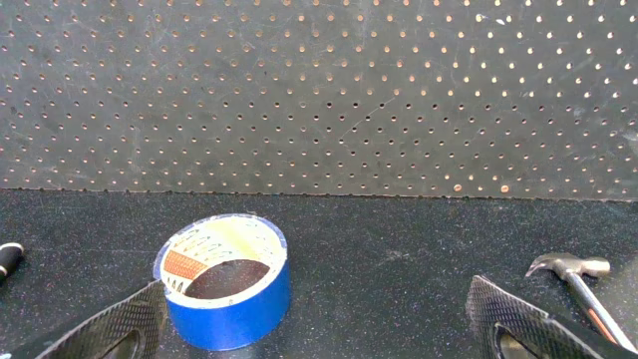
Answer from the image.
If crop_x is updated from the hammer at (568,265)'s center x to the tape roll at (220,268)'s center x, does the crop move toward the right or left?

left

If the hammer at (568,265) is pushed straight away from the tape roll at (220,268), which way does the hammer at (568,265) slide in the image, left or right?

right

